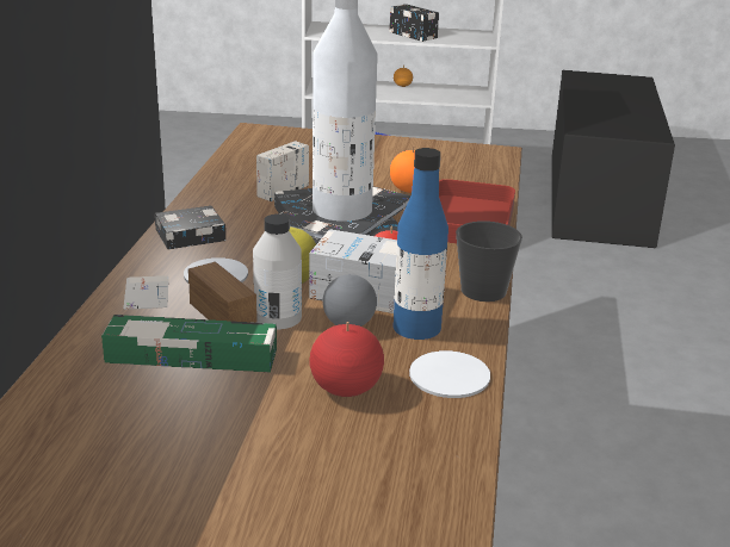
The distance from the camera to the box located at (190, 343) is 4 feet.
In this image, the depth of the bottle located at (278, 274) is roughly 4 feet.
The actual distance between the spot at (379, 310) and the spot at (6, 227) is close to 2 feet.
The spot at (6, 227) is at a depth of 5 feet.
